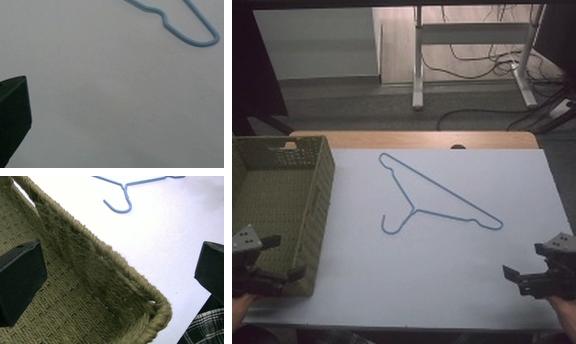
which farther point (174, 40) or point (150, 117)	Point (174, 40)
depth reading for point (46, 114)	20.4 cm
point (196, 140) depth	17.2 cm
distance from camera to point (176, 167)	16.5 cm
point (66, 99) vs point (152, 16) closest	Point (66, 99)
